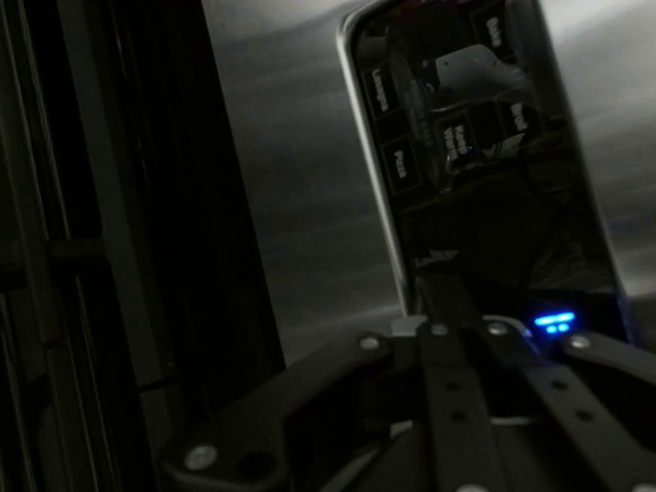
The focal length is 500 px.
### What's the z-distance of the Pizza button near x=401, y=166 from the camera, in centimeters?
Measured from the camera, the Pizza button near x=401, y=166 is 17.8 centimeters away.

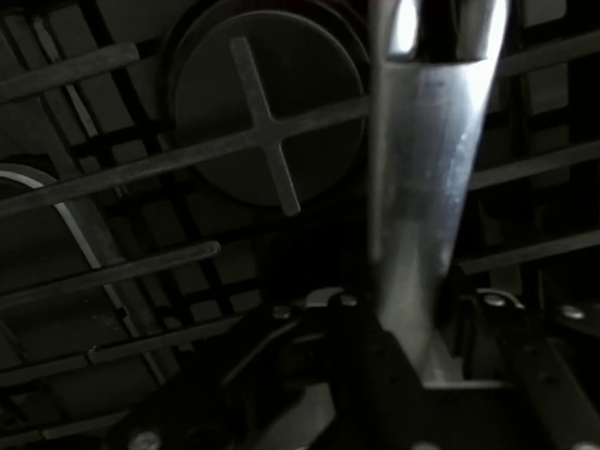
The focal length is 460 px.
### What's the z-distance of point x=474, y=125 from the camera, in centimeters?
Measured from the camera, point x=474, y=125 is 12.3 centimeters away.

